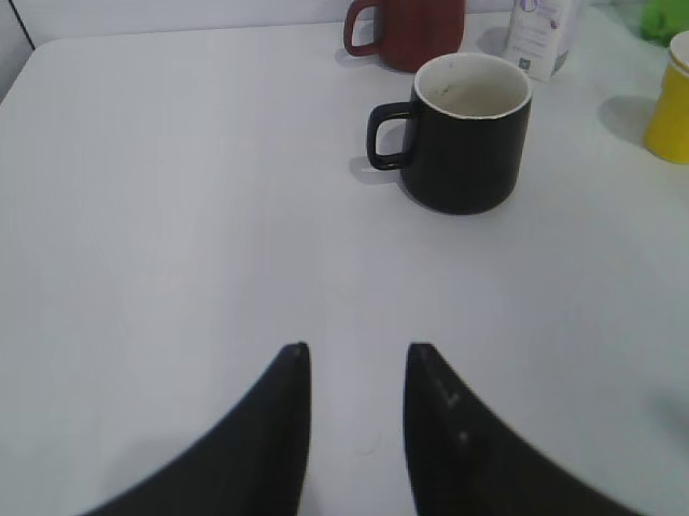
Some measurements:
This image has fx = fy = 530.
Shift needed to aim at the yellow paper cup at (669, 129), excluding any forward motion (meters)?
=> right by 0.248 m, up by 0.006 m
what's the forward distance to the yellow paper cup at (669, 129) from the fingertips along the gripper's pointing direction
Answer in meters.
=> about 0.323 m
